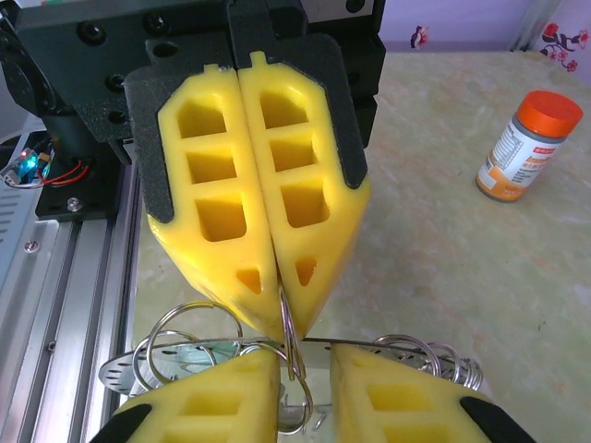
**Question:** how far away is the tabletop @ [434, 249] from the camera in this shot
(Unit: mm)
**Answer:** roughly 349 millimeters

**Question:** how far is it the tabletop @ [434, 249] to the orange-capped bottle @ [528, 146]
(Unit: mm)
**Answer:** roughly 134 millimeters

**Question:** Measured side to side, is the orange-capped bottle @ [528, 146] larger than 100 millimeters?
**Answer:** no

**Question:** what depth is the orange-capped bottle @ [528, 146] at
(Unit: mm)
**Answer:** roughly 343 millimeters

